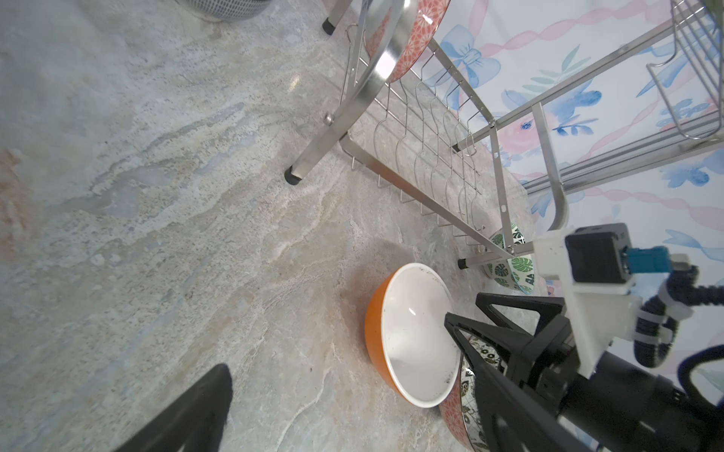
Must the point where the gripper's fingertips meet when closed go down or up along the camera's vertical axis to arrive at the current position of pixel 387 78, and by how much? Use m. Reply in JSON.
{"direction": "up", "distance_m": 0.144}

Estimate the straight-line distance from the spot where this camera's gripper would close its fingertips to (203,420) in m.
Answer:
0.049

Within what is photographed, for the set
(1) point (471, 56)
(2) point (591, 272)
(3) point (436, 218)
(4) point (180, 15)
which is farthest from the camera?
(1) point (471, 56)

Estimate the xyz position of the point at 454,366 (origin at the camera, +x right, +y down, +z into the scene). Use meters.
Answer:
(0.101, 0.130, 0.261)

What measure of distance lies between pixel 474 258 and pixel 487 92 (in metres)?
0.381

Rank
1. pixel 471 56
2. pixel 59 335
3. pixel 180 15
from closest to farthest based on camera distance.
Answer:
1. pixel 59 335
2. pixel 180 15
3. pixel 471 56

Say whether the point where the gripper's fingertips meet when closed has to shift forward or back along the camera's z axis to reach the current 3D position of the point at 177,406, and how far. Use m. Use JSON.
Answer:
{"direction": "back", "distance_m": 0.023}

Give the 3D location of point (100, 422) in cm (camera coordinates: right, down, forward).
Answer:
(-13.8, 9.6, 13.6)

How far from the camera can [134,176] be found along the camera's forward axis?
0.171 metres

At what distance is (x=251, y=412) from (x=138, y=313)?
98 millimetres

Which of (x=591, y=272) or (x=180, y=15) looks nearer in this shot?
(x=591, y=272)

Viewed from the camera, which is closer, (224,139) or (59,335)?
(59,335)

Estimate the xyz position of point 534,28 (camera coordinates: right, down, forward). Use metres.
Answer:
(0.316, -0.337, 0.449)

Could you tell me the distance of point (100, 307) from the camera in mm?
146

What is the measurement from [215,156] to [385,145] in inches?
9.10

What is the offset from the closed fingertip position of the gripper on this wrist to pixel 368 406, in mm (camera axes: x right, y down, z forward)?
(13, 106, 150)

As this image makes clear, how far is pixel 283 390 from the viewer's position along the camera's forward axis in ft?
0.651

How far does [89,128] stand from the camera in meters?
0.162

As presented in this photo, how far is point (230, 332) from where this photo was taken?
0.185 meters

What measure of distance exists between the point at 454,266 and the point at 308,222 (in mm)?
265

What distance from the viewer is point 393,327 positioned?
27.7 centimetres

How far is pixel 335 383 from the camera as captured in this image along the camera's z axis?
0.228m

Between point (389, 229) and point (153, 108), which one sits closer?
point (153, 108)

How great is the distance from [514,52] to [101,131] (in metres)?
0.626

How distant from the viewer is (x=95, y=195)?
0.513ft

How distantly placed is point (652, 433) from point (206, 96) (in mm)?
380

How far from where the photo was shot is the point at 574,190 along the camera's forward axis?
75.3cm
